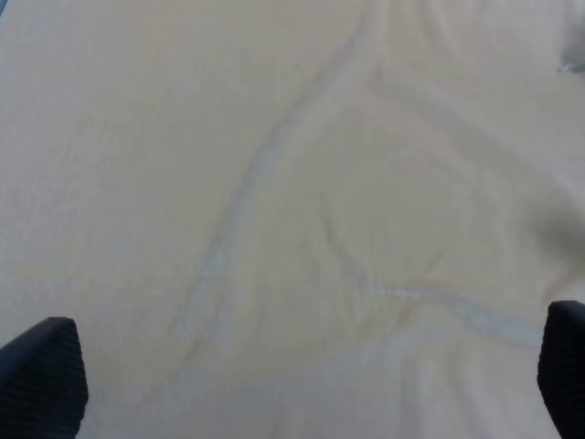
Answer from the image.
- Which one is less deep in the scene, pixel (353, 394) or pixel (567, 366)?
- Pixel (567, 366).
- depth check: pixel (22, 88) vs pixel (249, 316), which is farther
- Pixel (22, 88).
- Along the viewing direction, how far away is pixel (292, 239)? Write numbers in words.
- Four hundred seventeen millimetres.
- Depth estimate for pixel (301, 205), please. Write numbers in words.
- Four hundred thirty-four millimetres.
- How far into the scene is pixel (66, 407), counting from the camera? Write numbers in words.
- One hundred twelve millimetres.
